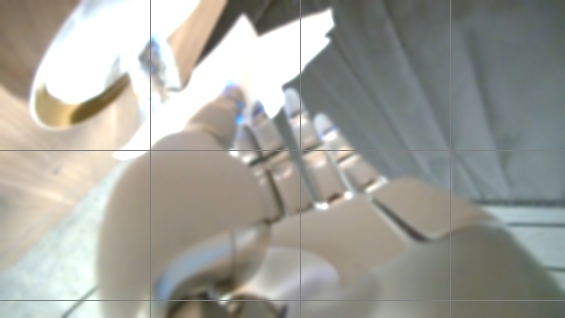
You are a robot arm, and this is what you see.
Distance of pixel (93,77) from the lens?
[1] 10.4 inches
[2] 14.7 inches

[1]

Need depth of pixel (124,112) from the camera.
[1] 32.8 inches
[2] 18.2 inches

[2]

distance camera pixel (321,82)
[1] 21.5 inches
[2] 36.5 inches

[1]

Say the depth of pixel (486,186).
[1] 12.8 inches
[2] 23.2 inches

[2]

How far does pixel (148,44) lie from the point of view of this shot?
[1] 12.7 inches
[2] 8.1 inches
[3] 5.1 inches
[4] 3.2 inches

[1]

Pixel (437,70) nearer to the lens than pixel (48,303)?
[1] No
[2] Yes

[2]

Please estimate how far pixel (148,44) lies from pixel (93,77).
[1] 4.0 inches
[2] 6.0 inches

[1]

